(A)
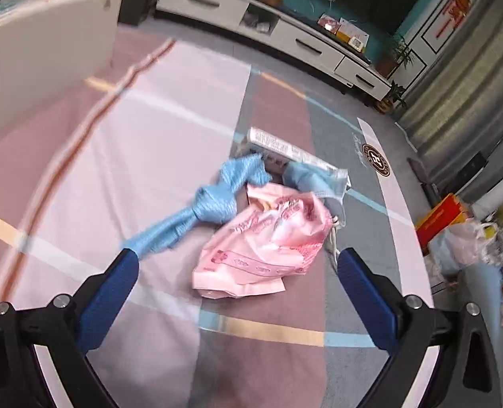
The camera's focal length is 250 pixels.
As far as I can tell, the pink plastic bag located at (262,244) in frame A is 17.3 cm from the camera.
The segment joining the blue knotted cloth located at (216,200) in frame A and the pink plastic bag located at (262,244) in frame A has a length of 5.1 cm.
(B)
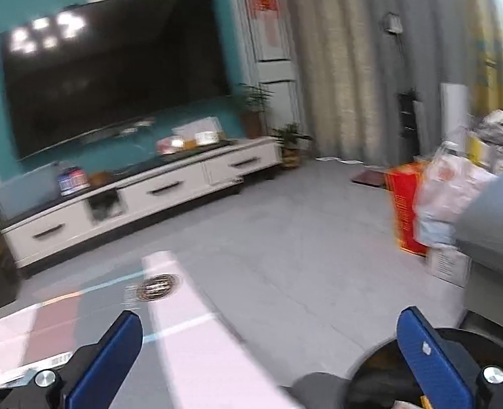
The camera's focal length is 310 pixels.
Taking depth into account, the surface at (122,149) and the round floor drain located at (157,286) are 178.4 cm apart.
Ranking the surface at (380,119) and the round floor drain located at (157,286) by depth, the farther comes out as the surface at (380,119).
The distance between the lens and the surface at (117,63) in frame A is 25.8 cm.
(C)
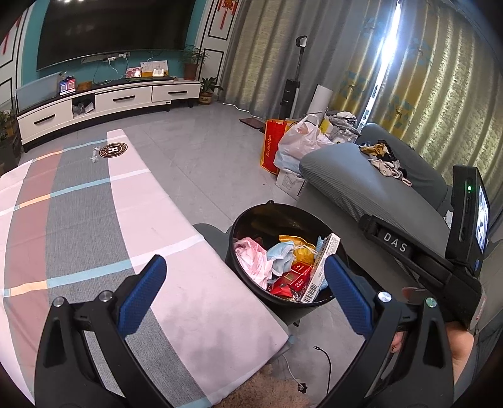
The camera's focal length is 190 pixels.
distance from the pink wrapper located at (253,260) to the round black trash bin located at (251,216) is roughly 8.3 cm
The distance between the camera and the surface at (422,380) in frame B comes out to 7.6 cm.
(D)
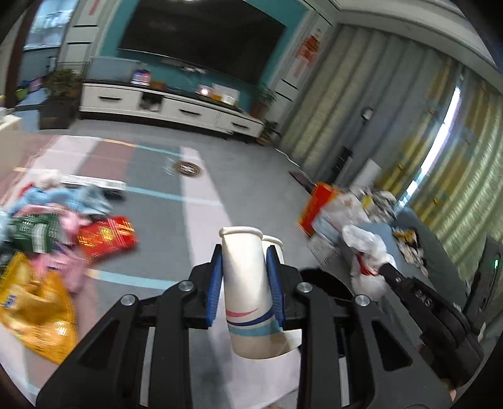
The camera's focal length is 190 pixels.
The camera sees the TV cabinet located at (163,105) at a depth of 157.8 cm.
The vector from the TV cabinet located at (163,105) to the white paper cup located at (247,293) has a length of 194.6 cm.
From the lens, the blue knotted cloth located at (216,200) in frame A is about 19.0 cm away.
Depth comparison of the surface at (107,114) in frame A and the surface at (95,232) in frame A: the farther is the surface at (107,114) in frame A.
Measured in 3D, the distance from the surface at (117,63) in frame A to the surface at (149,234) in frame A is 25.7 cm.
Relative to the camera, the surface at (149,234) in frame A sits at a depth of 17.0 cm.
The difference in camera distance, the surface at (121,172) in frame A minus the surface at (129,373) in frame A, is 7.2 cm.
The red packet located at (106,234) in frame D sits 23.7 cm from the camera.
